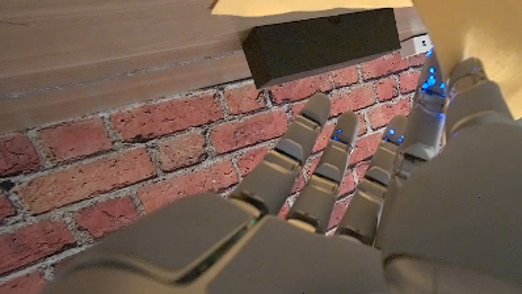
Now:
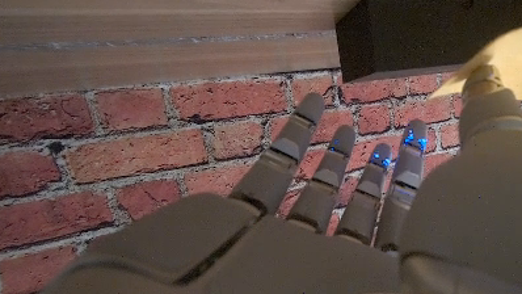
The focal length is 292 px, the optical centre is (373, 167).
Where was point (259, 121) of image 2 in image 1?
[199, 131]
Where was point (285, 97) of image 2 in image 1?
[220, 107]
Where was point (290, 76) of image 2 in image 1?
[222, 88]
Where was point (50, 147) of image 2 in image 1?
[1, 186]
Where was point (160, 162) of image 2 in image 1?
[111, 182]
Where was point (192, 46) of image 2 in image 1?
[127, 78]
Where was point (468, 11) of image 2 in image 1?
[337, 24]
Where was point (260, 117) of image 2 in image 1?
[199, 128]
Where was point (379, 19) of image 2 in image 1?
[268, 41]
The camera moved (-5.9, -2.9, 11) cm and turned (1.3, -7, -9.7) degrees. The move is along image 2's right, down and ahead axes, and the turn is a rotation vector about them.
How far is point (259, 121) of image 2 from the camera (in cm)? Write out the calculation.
Match in image 1: (199, 131)
Lens distortion: small
With the camera's turn undone = (199, 131) rotated by (-1.3, 7, 9.7) degrees = (252, 116)
Parallax in x = 252 − 259 = -7 px, too small to triangulate
Depth ≈ 55.1 cm
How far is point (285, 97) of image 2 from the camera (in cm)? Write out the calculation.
Match in image 1: (220, 107)
Lens distortion: small, but non-square pixels can throw off triangulation
Depth ≈ 56.7 cm
